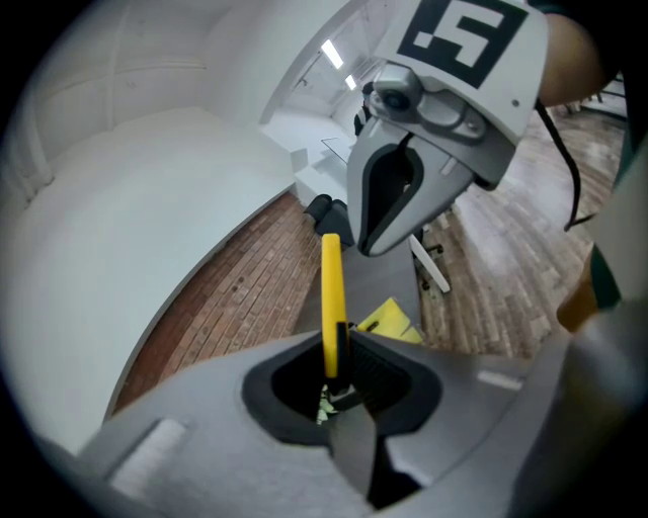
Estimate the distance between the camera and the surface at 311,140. Roughly 88.8 inches from the viewpoint.
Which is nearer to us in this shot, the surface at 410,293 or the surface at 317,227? The surface at 410,293 is in front.
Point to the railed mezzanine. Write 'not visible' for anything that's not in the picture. not visible
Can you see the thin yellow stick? Yes
